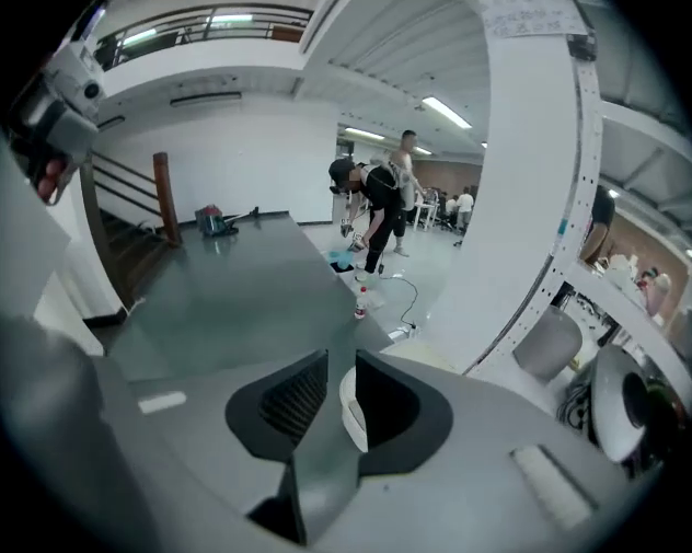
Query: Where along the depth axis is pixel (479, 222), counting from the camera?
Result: 1.1 ft
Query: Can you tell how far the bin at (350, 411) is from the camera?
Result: 1.0 ft
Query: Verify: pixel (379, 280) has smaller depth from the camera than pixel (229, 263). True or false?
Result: false
